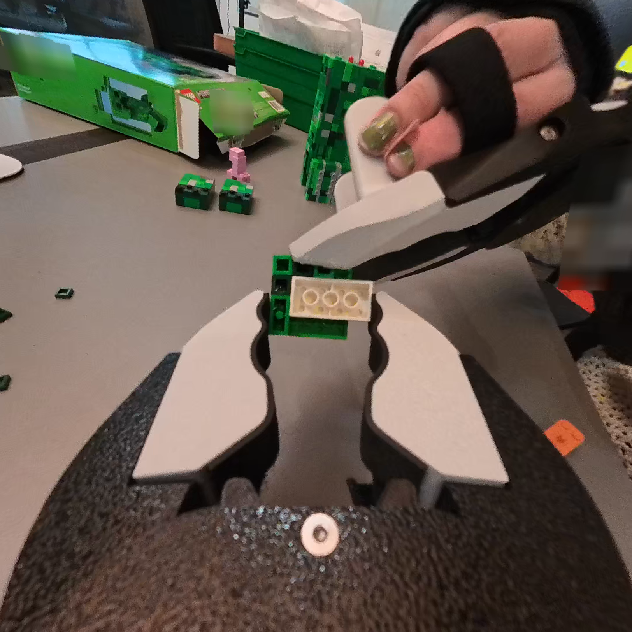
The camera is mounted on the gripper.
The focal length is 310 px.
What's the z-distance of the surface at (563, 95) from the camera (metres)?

0.115m

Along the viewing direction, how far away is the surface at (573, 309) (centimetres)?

45.1cm

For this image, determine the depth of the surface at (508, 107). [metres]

0.101m

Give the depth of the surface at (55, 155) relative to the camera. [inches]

13.8in

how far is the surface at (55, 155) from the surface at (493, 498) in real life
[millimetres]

485mm

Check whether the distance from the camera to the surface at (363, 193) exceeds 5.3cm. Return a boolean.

True

